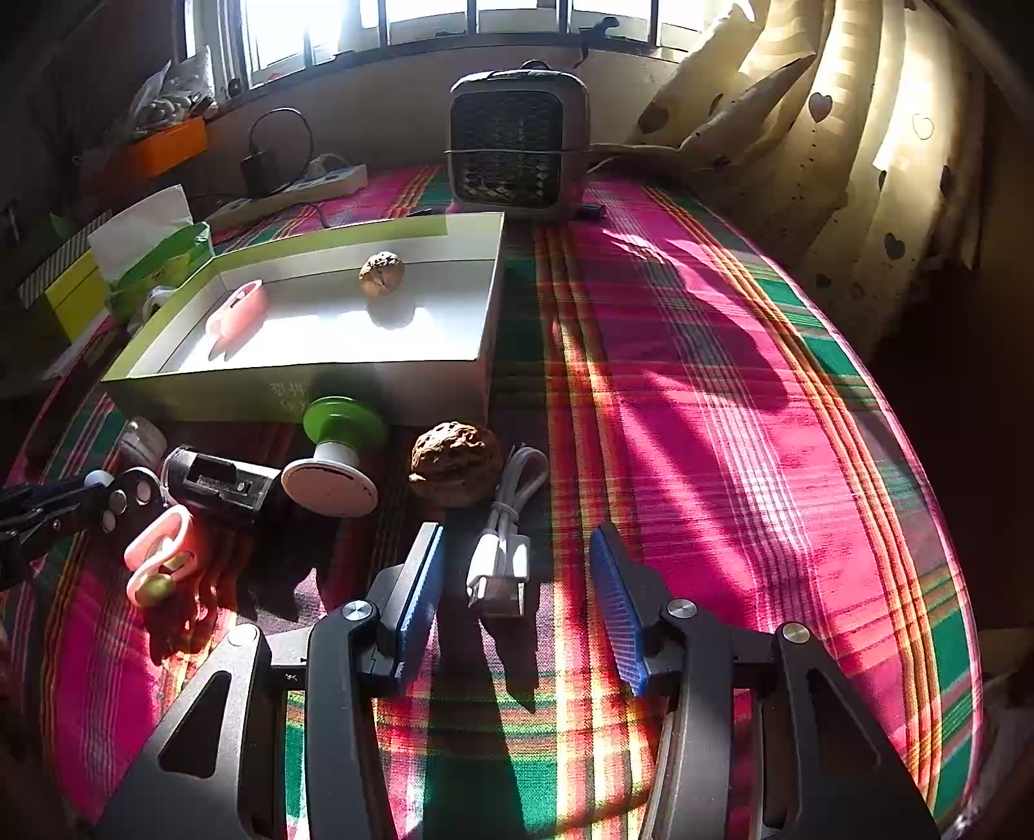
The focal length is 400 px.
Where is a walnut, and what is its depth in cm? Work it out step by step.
Position in the image: (457, 459)
Opposite edges: (411, 454), (499, 475)
Span in pixels = sqrt((499 - 411)**2 + (475 - 454)**2) = 90 px
True span ~ 2.9 cm
Distance = focal length * true span / span in pixels = 400 * 2.9 / 90 = 12.9 cm
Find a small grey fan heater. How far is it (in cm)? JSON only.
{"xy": [518, 126], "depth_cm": 23.0}
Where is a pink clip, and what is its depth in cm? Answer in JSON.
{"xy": [245, 307], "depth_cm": 21.0}
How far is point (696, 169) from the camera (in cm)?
40.9
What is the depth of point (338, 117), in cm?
44.1
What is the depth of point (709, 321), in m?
0.21
